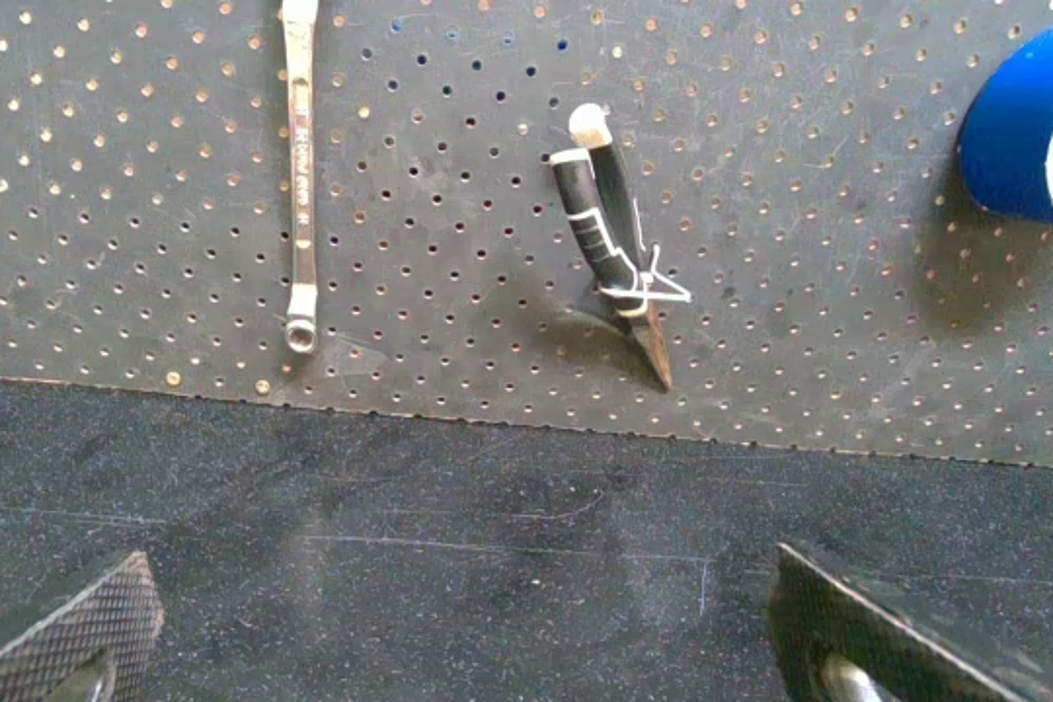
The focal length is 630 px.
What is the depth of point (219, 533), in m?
0.290
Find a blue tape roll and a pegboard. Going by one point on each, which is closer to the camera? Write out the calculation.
Blue tape roll: at (1024, 127), depth ≈ 28.1 cm
Pegboard: at (67, 233), depth ≈ 33.0 cm
Depths: 28.1 < 33.0
Closer to the camera: blue tape roll
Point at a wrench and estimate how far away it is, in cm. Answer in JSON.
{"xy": [299, 176], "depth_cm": 30.9}
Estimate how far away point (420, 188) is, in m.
0.319
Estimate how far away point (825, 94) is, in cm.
30.0
